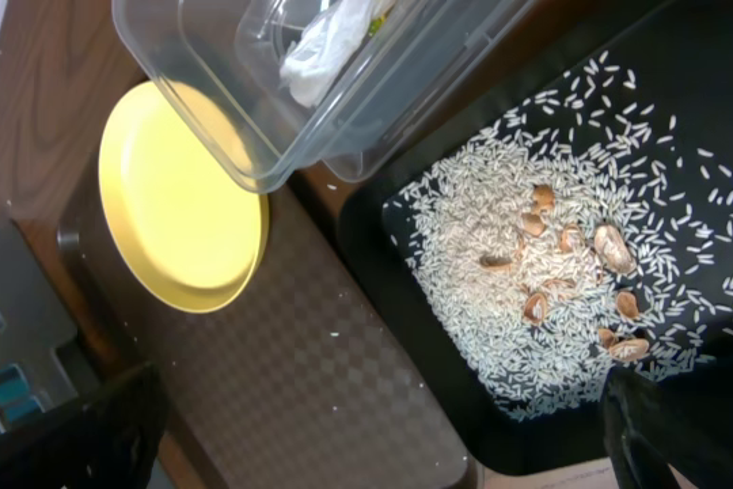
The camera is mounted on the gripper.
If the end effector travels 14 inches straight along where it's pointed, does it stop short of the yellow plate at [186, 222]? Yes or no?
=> no
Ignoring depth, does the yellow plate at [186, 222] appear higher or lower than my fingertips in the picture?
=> higher
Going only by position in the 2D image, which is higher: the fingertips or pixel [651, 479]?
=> the fingertips
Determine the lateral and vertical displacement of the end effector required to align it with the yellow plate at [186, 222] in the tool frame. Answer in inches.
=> left by 6.5 / down by 2.7
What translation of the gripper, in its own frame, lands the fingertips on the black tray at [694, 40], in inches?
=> right by 5.6 / up by 2.9 / forward by 5.7
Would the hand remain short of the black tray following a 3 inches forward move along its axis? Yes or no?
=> yes
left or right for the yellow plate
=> left
